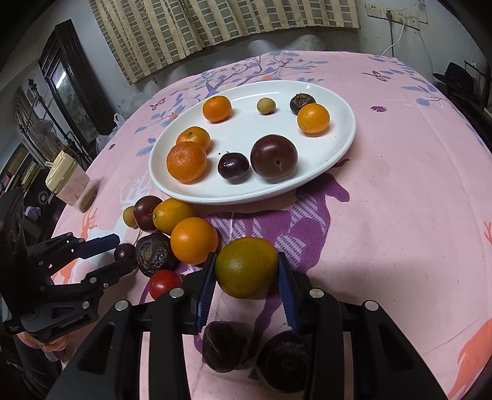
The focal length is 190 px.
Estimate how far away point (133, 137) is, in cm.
38.3
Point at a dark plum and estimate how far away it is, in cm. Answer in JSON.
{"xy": [233, 167], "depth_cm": 16.6}
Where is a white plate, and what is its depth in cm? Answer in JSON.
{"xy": [234, 135], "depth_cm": 23.8}
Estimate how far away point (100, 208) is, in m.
0.258
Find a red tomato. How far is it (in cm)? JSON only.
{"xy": [164, 279], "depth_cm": 12.7}
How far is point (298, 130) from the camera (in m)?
0.210
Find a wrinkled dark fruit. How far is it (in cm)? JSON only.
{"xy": [223, 345], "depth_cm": 9.1}
